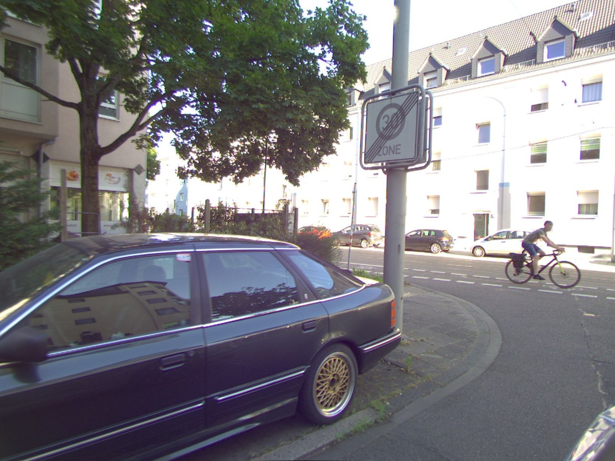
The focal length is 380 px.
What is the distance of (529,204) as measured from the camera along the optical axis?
23359mm

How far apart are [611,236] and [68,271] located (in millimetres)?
25673

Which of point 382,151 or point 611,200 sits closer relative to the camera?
point 382,151

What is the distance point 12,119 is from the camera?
10.5m

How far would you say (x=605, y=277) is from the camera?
39.4 feet

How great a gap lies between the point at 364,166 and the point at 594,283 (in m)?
9.29

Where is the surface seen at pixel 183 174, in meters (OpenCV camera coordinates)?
(-3.43, -1.50, 10.48)

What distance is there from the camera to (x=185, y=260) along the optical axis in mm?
2311

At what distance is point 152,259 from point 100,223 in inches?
260

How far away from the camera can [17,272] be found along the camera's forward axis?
7.58 ft

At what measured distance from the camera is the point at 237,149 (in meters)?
10.7

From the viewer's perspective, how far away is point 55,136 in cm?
1208

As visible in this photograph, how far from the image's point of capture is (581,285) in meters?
10.2

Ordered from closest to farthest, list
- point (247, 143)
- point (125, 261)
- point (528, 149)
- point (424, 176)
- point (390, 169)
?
point (125, 261) → point (247, 143) → point (528, 149) → point (424, 176) → point (390, 169)

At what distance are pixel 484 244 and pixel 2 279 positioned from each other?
75.0 feet

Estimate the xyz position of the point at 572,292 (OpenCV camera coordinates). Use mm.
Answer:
(6210, 1401, 9028)

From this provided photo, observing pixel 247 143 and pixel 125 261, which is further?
pixel 247 143

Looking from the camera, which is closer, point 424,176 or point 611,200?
point 611,200

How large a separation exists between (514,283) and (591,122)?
1649cm

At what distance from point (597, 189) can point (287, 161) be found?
21.7 m

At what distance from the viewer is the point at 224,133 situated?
6125 millimetres

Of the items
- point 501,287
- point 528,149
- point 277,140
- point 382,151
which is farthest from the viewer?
point 528,149

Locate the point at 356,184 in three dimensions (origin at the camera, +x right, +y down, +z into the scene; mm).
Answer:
(1465, -1318, 11392)
